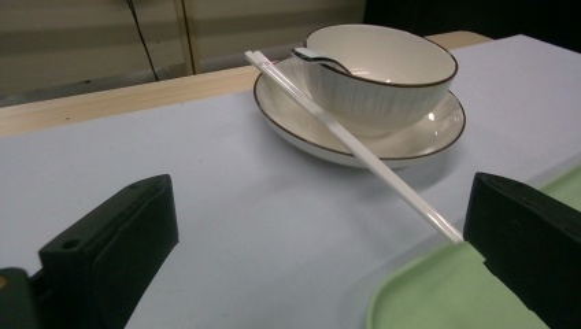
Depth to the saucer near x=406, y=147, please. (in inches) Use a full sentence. The depth of the saucer near x=406, y=147 is 9.7in.
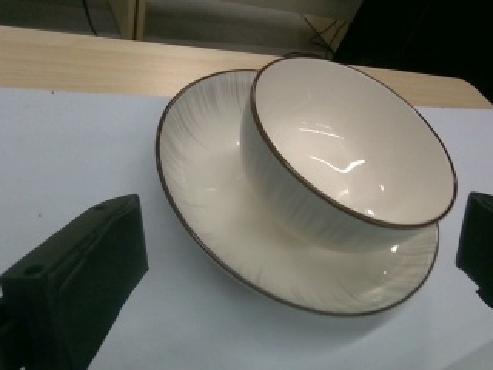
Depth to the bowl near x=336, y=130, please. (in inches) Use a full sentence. The depth of the bowl near x=336, y=130 is 8.3in.
